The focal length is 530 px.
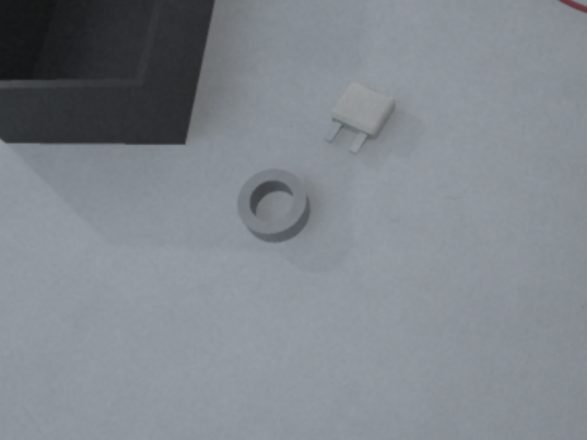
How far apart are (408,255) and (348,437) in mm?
126

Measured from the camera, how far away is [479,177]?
0.377 m

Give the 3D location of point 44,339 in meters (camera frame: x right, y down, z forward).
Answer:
(-0.181, 0.087, 0.393)

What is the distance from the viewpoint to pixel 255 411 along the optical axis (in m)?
0.346

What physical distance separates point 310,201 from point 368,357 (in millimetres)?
120

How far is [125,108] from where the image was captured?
392 millimetres

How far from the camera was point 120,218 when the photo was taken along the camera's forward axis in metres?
0.419

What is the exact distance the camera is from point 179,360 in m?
0.368

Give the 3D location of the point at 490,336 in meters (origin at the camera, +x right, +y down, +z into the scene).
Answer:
(0.126, 0.075, 0.336)

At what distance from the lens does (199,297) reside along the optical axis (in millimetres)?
383

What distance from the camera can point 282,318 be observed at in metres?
0.365

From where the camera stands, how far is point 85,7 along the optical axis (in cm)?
50.9

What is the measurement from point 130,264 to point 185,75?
0.156 meters

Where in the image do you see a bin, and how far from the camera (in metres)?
(85,38), 0.494 metres
